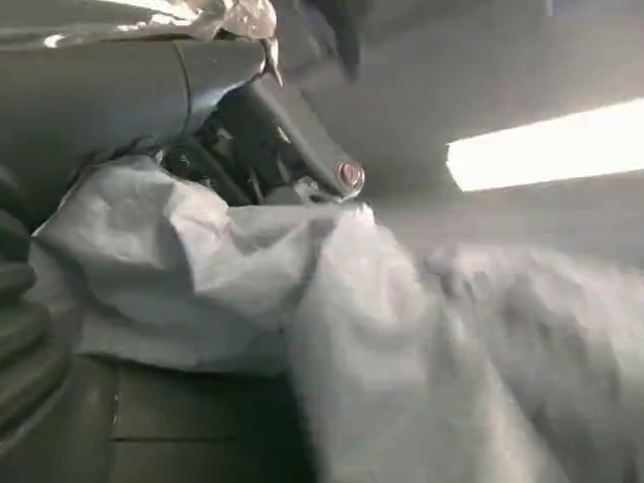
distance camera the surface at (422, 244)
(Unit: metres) 2.5 metres
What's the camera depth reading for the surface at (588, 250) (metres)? 2.0 metres
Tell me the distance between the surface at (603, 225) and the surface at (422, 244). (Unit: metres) 0.9 metres
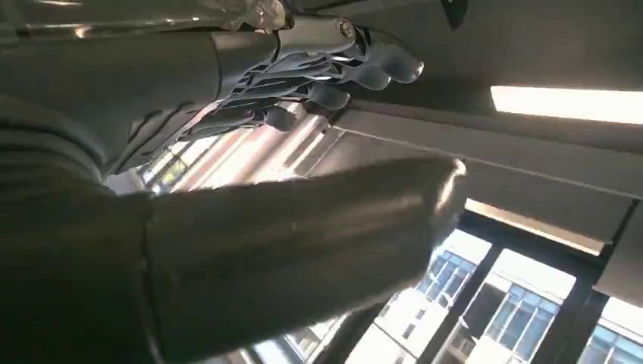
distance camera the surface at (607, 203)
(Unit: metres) 1.8 metres
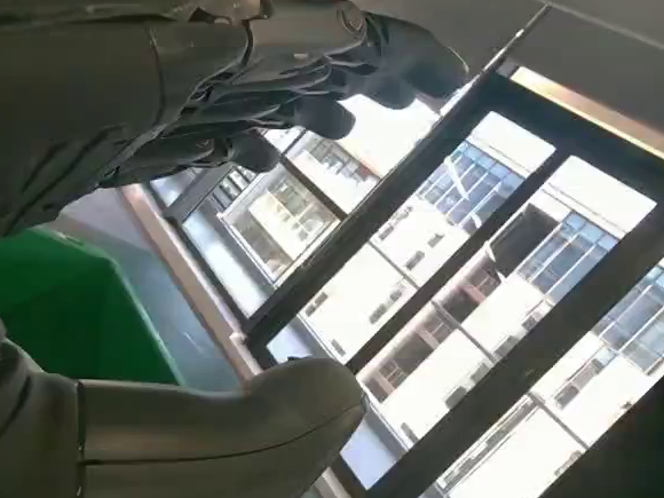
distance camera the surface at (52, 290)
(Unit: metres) 0.5 metres
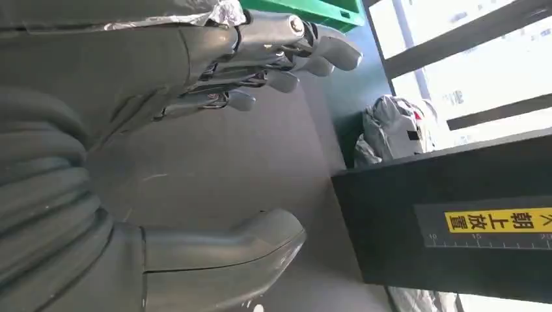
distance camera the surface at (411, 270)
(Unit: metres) 0.3 metres
